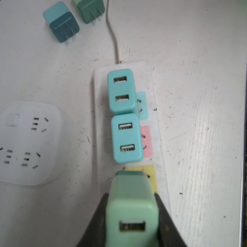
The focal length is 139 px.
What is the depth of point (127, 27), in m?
0.24
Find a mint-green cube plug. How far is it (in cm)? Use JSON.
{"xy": [130, 213], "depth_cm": 6.5}
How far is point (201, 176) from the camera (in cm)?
17.8
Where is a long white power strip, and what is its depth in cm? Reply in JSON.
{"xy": [100, 86], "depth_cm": 18.3}
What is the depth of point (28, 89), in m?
0.23
